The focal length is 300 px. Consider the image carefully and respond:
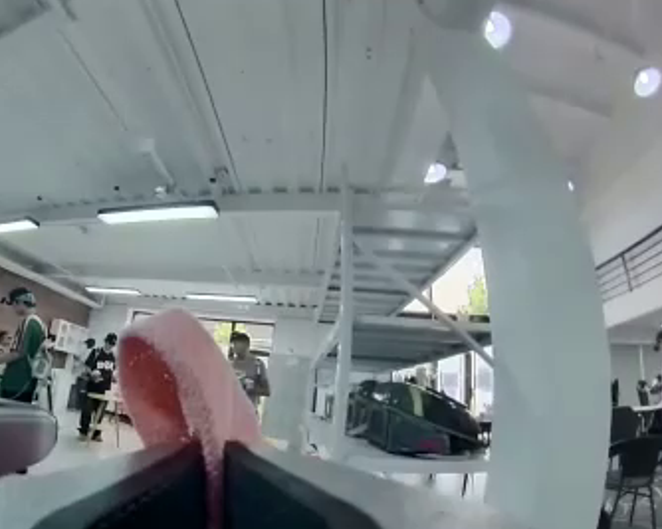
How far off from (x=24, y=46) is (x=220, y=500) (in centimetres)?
247.1

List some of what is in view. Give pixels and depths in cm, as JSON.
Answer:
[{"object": "soft pink cloth", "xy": [173, 375], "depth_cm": 8.2}]

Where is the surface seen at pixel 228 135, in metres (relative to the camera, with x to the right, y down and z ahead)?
(-0.700, -0.981, 2.075)

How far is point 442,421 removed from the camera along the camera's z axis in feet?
3.160

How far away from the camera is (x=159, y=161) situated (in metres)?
1.892

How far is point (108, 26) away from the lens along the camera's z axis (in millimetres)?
1137

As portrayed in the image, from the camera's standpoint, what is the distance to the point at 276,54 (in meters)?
1.546

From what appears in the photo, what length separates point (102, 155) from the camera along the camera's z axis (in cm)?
201.5

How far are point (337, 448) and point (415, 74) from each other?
5.988 feet

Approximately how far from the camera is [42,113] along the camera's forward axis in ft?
4.845

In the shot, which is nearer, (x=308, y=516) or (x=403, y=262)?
(x=308, y=516)

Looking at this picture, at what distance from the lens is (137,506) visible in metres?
0.047

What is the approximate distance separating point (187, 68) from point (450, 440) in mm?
2227

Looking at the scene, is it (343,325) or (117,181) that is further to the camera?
(117,181)

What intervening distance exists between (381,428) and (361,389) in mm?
336

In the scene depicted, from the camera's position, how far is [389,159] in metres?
2.352

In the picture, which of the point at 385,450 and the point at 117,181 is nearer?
the point at 385,450

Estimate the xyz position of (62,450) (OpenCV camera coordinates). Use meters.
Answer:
(-2.907, 2.187, 2.079)
